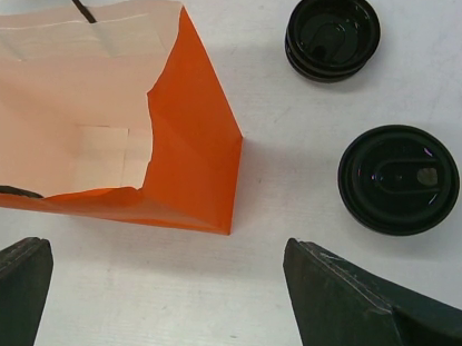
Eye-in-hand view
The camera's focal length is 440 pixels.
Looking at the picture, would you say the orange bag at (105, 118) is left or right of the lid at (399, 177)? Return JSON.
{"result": "left"}

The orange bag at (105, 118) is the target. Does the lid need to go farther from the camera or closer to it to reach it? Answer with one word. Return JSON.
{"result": "farther"}

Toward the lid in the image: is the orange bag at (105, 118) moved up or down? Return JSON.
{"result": "down"}

